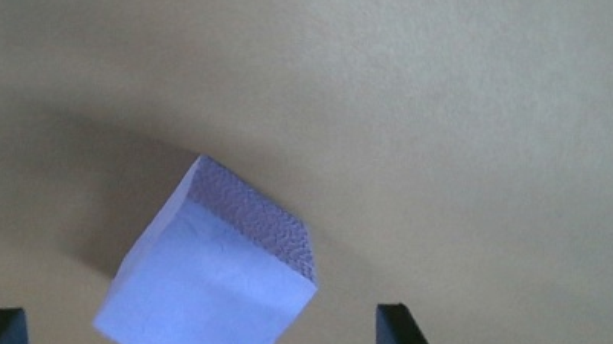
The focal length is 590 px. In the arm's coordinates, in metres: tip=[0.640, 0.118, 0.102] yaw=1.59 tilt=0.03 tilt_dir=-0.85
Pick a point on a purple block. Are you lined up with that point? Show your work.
Purple block: pixel (216, 277)
Where the gripper would land: (213, 247)
Gap right in the picture ≈ 0.001 m
Gap up in the picture ≈ -0.011 m
Picture right, in the arm's axes = (cos(yaw), sin(yaw)) = (cos(1.59), sin(1.59)) = (-0.019, 1.000)
Picture up, in the arm's axes = (-sin(yaw), cos(yaw)) = (-1.000, -0.019)
Move = gap right × picture right + gap up × picture up = 0.001 × (-0.019, 1.000) + (-0.011) × (-1.000, -0.019) = (0.011, 0.001) m
Goal = tip + move = (0.640, 0.118) + (0.011, 0.001) = (0.651, 0.119) m
Distance to move = √(0.011² + 0.001²) = 0.011 m
Lined up (within 0.02 m)? 0.011 < 0.02, so yes
